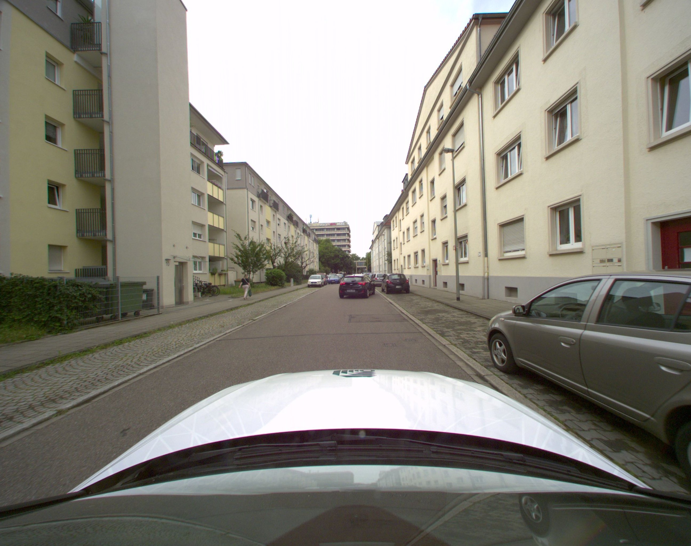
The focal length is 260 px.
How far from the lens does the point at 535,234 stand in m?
9.00

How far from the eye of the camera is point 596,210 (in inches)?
264

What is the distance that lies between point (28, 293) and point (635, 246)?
15289 mm

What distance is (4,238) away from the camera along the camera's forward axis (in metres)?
9.65

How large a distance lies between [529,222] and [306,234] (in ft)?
208

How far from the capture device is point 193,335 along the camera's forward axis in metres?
7.06

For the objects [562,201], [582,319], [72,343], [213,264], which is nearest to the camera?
[582,319]

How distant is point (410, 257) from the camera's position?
30.0 metres

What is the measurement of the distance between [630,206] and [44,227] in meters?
20.1

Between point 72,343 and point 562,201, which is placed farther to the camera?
point 562,201

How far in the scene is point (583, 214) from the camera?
7.06 metres

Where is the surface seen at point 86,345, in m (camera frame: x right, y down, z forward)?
(-5.97, 1.66, 5.86)

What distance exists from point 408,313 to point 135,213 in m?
13.2

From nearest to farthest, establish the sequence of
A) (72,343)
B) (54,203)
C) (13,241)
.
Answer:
(72,343), (13,241), (54,203)

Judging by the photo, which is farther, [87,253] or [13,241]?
[87,253]

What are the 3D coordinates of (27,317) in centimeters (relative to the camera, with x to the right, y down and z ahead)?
(-851, 120, 682)

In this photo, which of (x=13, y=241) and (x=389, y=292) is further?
(x=389, y=292)

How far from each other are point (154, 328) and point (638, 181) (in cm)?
1313

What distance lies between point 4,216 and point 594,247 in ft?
64.3

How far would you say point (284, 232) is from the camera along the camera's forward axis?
49154 millimetres

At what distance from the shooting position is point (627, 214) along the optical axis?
604 cm

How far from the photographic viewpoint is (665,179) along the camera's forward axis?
534 cm

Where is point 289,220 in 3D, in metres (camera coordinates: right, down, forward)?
(-12.09, -10.00, 51.47)
